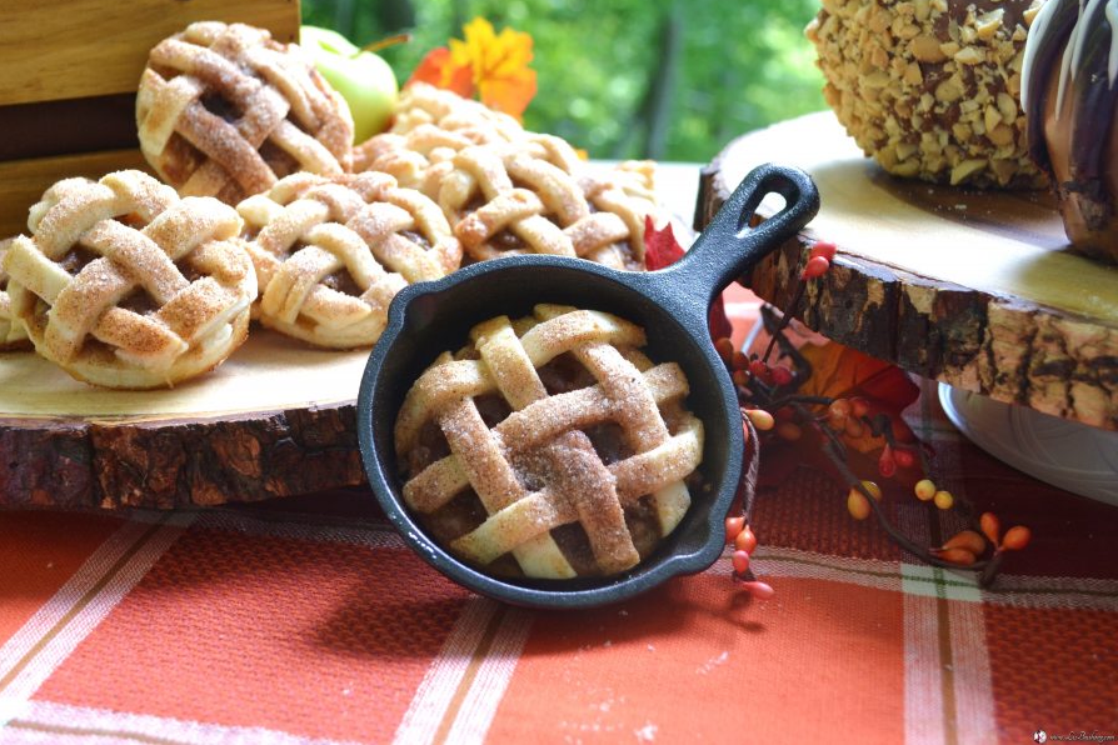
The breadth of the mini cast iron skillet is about 3.7 in.
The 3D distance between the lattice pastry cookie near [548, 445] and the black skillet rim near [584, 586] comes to 1.4 in.
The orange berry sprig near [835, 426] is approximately 2.3 in in width.
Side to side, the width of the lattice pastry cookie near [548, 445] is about 3.0 in.
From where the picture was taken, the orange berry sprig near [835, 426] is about 19.9 in away.
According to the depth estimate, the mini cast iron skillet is 18.5 in from the camera.
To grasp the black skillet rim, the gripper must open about 3.8 in.
